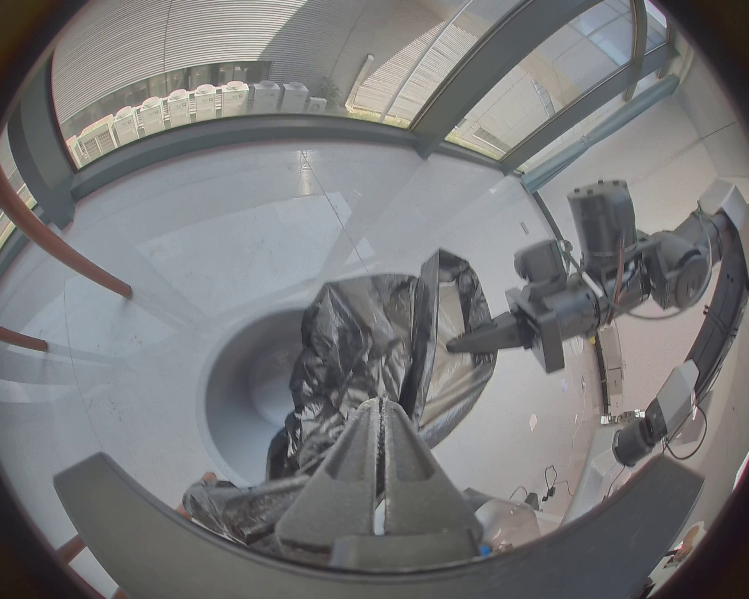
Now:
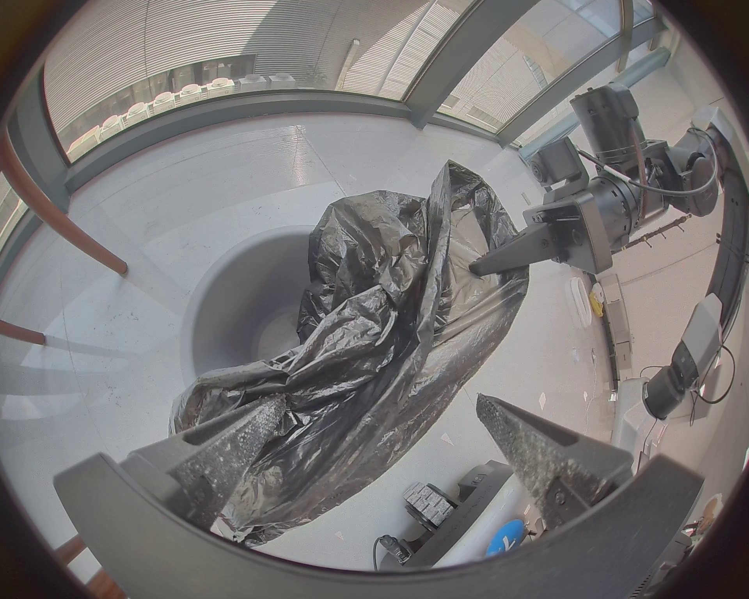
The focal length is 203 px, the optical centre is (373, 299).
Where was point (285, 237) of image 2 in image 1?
[286, 309]
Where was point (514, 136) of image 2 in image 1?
[518, 163]
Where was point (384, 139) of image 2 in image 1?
[388, 169]
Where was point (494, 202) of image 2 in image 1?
[476, 288]
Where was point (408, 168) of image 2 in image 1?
[409, 201]
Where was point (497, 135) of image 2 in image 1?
[500, 163]
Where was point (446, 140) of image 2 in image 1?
[449, 170]
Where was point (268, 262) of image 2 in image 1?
[270, 328]
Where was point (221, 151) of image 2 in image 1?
[228, 177]
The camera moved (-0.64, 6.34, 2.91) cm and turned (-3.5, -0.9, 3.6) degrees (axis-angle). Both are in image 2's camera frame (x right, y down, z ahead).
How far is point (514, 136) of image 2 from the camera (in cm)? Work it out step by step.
Match in image 1: (518, 163)
Lens distortion: too large to triangulate
Depth ≈ 142.8 cm
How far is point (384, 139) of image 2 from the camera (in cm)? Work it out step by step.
Match in image 1: (388, 169)
Lens distortion: too large to triangulate
Depth ≈ 69.5 cm
